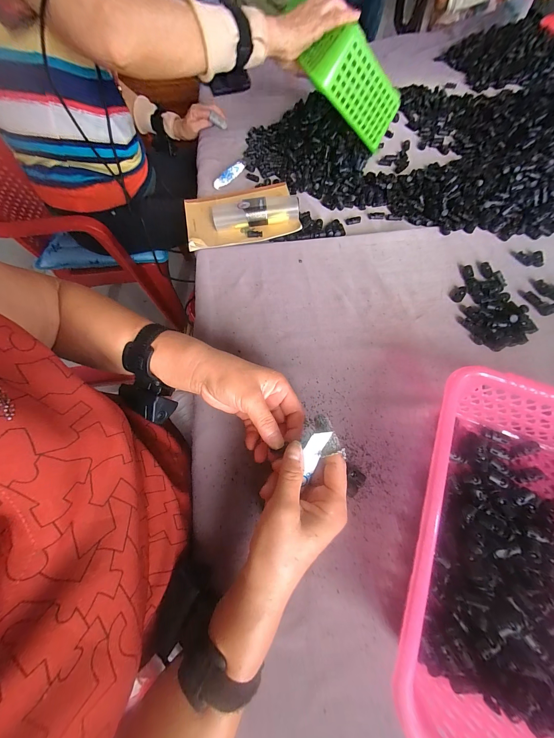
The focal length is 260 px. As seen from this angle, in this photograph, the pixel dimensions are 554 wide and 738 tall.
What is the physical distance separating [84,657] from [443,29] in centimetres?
165.9

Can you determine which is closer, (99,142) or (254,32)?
(254,32)

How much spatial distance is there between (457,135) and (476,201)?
30.3 centimetres

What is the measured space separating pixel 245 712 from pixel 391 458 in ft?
0.909

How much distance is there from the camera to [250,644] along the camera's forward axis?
7.72 inches

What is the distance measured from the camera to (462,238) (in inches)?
18.47

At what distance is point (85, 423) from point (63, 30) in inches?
19.42

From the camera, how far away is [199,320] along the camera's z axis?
16.07 inches

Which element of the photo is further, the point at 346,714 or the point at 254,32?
the point at 254,32

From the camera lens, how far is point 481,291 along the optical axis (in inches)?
16.21

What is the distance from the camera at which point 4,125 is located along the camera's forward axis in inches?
19.99

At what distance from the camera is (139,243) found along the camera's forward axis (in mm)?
708

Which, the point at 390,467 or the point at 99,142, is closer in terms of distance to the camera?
the point at 390,467

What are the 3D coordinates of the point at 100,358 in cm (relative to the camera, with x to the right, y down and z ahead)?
(-19.0, -1.1, 28.5)

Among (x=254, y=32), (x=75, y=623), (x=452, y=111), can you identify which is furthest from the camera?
(x=452, y=111)

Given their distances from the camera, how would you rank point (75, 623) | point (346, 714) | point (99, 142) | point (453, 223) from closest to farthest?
point (75, 623), point (346, 714), point (453, 223), point (99, 142)

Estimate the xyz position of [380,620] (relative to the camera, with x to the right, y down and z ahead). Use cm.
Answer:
(10.1, 24.8, 26.0)

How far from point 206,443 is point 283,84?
3.122 feet

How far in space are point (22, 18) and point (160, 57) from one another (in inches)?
9.62

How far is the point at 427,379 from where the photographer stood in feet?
1.179

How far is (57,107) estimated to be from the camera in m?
0.482

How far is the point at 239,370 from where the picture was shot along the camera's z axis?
266 mm

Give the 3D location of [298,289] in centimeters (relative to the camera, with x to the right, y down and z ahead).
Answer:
(3.5, -12.9, 43.0)
